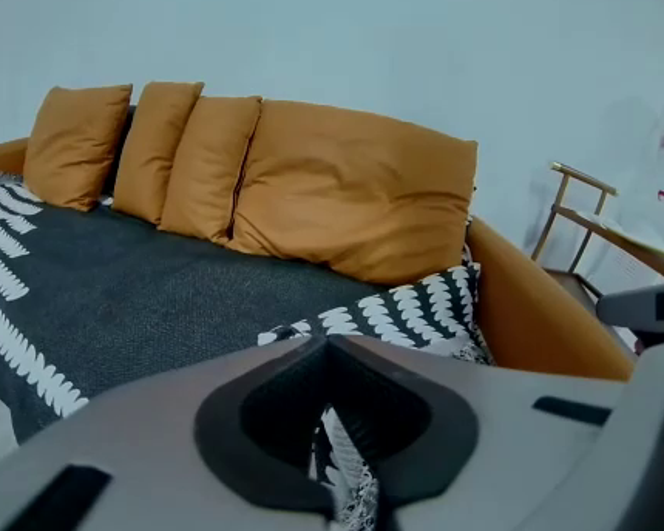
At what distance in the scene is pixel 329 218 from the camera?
446 mm

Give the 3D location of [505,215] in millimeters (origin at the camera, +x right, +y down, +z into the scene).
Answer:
(577, -146, 661)

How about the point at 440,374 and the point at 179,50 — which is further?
the point at 179,50

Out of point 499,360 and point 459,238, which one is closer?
point 499,360

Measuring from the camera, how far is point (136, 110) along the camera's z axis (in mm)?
387

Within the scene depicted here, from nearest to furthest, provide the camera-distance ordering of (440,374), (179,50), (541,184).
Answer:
(440,374) → (179,50) → (541,184)

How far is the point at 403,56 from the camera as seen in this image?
0.434 metres

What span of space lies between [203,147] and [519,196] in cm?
91.7

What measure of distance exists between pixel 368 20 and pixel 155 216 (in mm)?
718

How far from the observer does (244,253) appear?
0.464m

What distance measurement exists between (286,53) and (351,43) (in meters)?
0.169

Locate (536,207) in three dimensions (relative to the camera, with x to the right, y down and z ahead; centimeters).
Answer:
(70.4, -17.0, 63.8)

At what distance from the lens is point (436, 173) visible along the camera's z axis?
434 millimetres

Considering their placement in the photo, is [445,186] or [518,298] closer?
[518,298]

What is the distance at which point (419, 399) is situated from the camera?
65 mm

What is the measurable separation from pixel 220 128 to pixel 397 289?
487 millimetres

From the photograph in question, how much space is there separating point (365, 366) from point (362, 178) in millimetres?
406

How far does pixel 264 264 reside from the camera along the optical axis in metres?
0.441

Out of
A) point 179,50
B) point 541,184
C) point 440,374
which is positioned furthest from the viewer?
point 541,184

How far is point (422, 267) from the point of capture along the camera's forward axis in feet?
1.470

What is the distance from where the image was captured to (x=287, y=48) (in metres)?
0.428

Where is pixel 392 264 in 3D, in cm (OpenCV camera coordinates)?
(11.9, 0.0, 45.2)

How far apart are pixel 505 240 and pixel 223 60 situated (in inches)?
33.66
